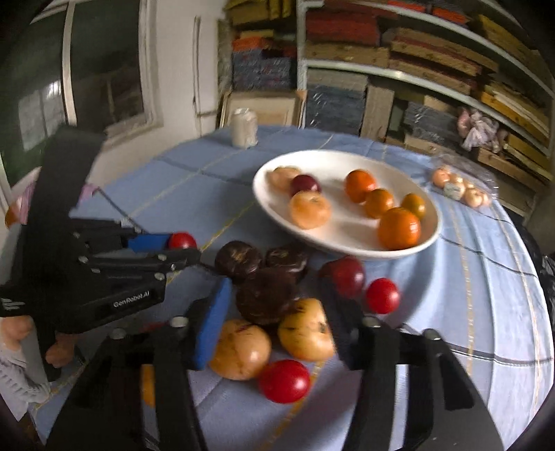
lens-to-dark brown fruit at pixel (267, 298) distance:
13.2 centimetres
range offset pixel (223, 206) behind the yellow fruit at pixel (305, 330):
17.4 centimetres
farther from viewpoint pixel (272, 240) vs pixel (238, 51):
pixel (238, 51)
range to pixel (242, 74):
138.0 centimetres
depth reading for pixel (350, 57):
91.4 centimetres
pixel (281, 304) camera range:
12.8 centimetres
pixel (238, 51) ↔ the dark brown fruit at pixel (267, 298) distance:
188.5 centimetres
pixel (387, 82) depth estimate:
98.5 centimetres
